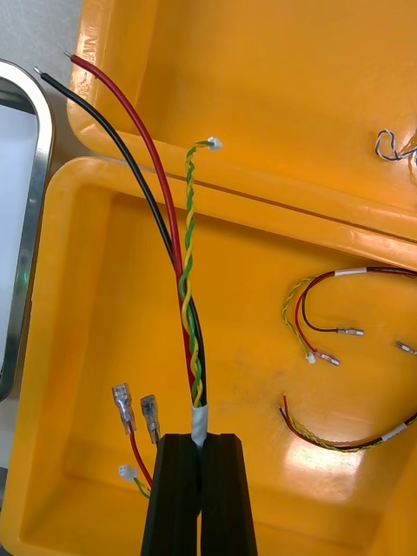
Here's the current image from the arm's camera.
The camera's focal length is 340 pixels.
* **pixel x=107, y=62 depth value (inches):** 7
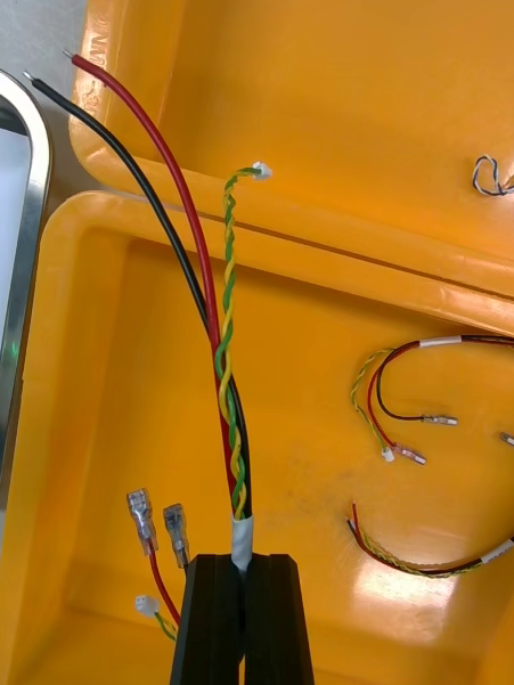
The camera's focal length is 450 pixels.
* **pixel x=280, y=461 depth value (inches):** 11
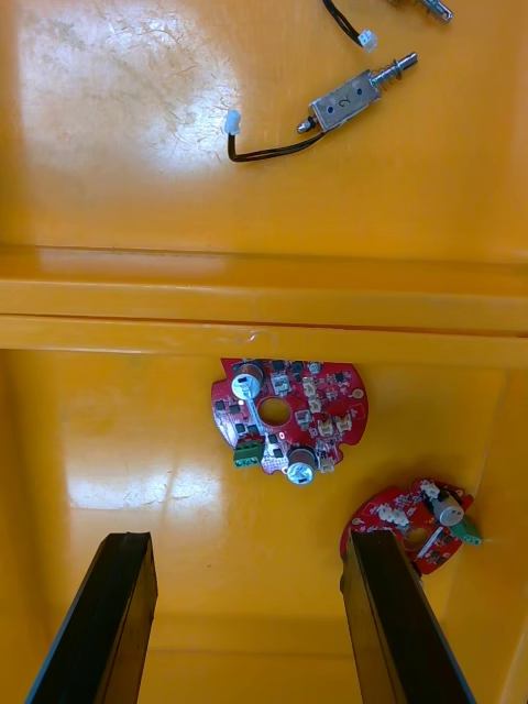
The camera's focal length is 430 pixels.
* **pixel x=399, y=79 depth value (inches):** 8
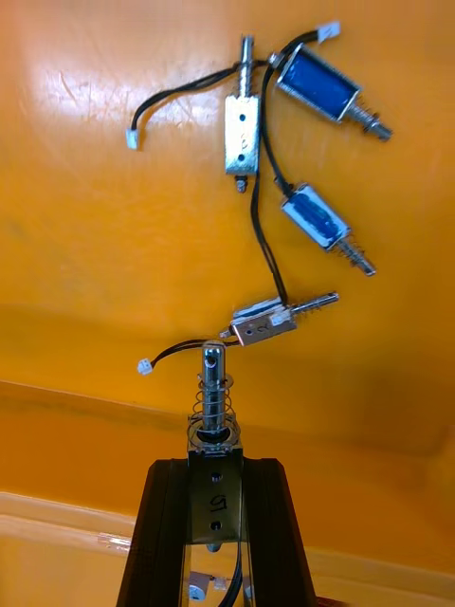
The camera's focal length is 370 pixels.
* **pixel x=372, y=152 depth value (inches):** 6
